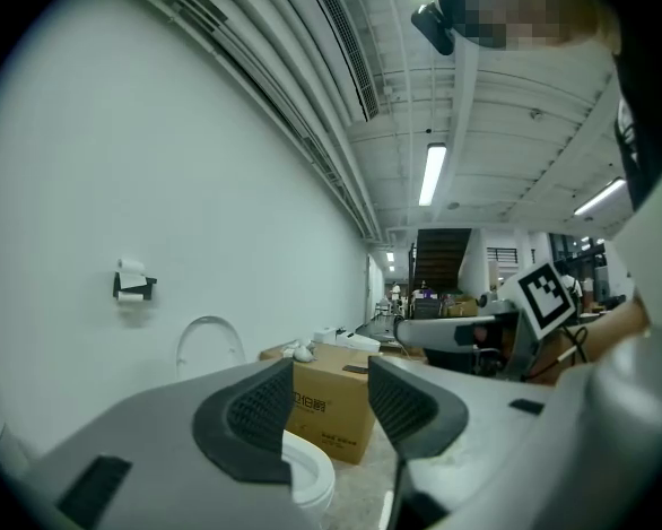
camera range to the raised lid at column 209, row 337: 631 mm
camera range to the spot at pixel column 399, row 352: 2869 mm
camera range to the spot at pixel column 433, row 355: 162 mm
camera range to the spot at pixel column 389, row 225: 3728 mm
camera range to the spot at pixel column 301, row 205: 1727 mm
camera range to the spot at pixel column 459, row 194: 2423 mm
